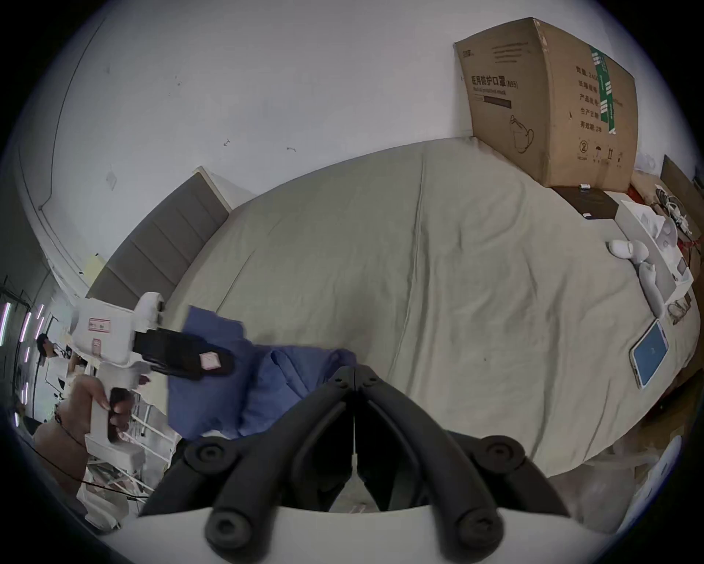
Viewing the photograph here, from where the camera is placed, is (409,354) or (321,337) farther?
(321,337)

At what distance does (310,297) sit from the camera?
1.298 feet

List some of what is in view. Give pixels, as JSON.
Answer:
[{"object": "phone", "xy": [648, 352]}, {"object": "grey headboard", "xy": [164, 237]}, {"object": "shirt", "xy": [267, 382]}]

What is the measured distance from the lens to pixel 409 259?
1.219 feet

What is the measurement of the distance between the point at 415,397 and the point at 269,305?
33.6 centimetres

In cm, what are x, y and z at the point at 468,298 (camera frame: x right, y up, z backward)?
(17.6, -2.4, -28.3)

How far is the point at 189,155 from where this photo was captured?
0.884 meters

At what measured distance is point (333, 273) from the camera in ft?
1.370

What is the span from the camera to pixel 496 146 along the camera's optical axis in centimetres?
57.8

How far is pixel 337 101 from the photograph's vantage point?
28.60 inches

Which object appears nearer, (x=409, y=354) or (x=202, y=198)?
(x=409, y=354)

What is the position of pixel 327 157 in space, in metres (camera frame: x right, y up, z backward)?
(-0.128, 0.647, -0.954)

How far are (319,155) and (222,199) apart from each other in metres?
0.712

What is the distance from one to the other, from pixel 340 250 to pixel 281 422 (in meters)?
0.414

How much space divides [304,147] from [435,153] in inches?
25.36

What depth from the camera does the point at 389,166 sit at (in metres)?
0.705

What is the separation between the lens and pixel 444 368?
0.234 metres

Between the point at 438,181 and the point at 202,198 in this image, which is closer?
the point at 438,181
